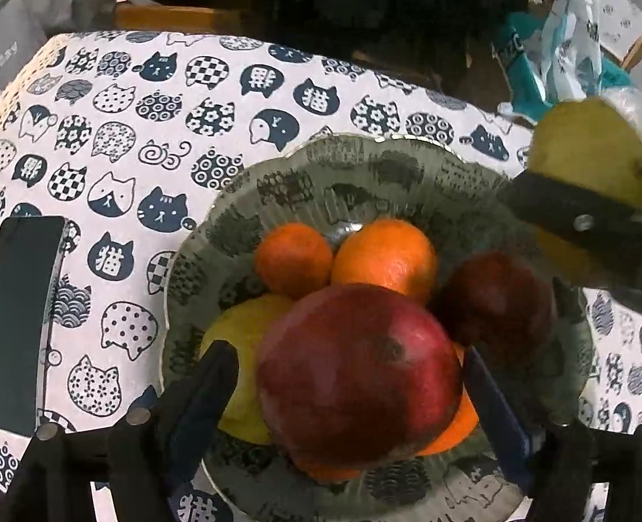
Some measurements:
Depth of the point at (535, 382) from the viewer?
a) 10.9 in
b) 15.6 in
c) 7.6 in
c
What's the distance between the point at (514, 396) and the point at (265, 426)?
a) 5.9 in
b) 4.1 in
b
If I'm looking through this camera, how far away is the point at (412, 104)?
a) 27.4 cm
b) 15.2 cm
a
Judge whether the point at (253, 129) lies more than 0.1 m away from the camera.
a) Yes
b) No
a
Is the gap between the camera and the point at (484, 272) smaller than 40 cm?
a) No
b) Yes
b
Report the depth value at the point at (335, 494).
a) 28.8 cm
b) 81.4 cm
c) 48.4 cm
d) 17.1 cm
d
